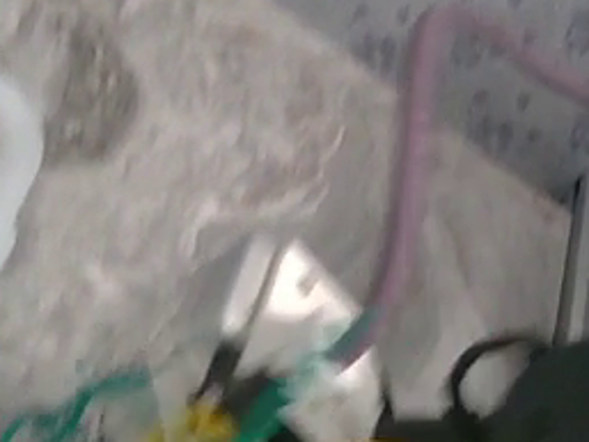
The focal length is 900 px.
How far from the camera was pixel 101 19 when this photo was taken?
20.88 inches

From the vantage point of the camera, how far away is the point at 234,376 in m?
0.25

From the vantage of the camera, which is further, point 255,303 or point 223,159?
point 223,159

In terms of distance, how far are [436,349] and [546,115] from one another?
266 mm

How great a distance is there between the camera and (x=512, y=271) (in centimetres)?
58.1

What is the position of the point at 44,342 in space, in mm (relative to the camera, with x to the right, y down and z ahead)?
(-106, 51, 393)

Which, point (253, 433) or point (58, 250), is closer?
point (253, 433)

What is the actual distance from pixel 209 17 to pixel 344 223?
0.17m

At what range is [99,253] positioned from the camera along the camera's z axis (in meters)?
0.43

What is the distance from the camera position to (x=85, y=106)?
19.03 inches

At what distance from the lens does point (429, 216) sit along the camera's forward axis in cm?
57.1

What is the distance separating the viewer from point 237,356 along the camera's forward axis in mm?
246

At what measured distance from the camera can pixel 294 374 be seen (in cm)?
24.8

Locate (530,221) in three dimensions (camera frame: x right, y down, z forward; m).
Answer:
(0.166, 0.000, 0.625)

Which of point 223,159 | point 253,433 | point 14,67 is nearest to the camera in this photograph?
point 253,433

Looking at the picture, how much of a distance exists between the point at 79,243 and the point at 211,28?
0.665ft

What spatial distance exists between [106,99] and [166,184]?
60 millimetres

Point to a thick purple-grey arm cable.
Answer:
[406, 159]
